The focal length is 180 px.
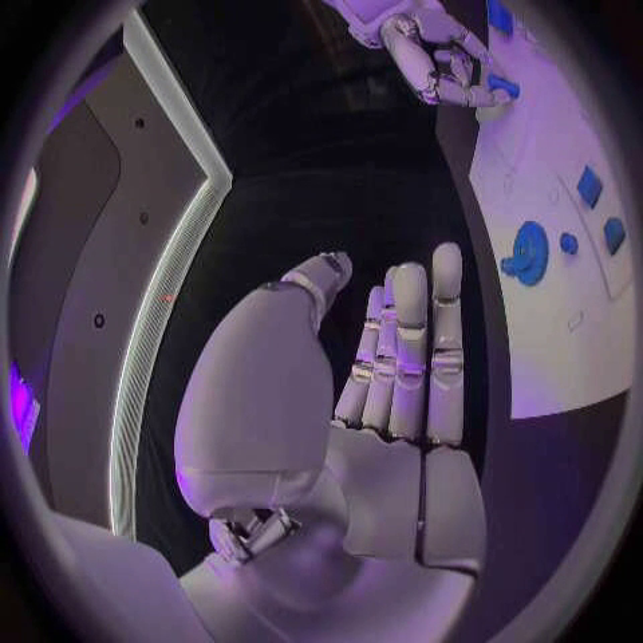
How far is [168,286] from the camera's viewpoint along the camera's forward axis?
41.34 inches

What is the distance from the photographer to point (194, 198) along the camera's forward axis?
1.205 m

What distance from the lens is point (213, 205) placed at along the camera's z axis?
130.7 centimetres

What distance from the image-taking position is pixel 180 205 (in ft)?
3.779

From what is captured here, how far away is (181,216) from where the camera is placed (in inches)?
46.39

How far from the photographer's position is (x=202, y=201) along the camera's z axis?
4.036 ft
